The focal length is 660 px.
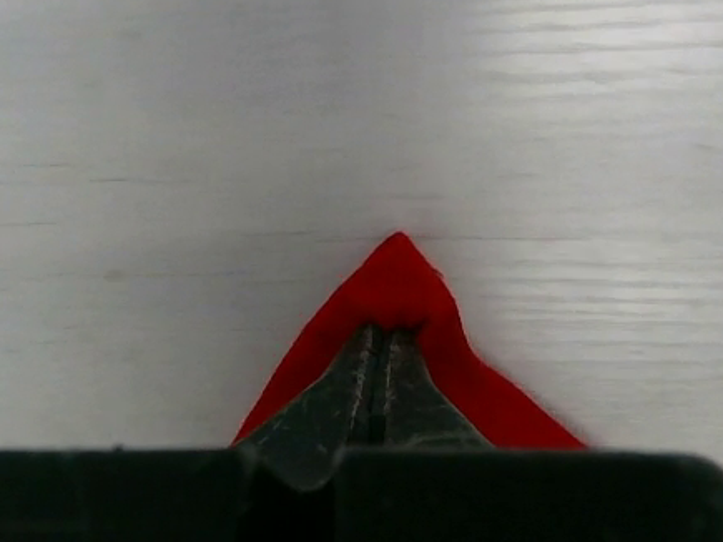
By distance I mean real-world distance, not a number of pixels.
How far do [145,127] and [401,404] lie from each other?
3.34 inches

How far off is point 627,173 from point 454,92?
41mm

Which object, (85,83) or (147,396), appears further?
(147,396)

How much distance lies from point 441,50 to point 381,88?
0.047ft

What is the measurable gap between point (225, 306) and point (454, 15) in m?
0.081

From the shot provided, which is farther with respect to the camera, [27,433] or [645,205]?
[27,433]

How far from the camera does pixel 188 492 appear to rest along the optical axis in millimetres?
35

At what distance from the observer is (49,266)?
15.4cm

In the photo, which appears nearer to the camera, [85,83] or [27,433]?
[85,83]

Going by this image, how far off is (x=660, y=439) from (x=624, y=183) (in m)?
0.064

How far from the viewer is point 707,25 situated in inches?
4.87

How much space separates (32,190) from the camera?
14.9cm

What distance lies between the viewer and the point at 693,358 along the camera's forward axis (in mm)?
146

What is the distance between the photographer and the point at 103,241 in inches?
5.94

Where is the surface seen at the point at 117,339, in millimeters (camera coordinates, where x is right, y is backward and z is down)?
(-58, -159, 16)

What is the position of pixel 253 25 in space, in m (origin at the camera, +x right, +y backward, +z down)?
(-0.022, -0.133, -0.049)

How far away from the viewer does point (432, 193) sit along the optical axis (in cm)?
14.0

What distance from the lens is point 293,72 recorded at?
13.5cm

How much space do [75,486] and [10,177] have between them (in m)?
0.133

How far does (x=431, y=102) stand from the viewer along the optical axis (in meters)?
0.134

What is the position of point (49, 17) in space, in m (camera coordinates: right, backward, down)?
(-0.063, -0.137, -0.052)
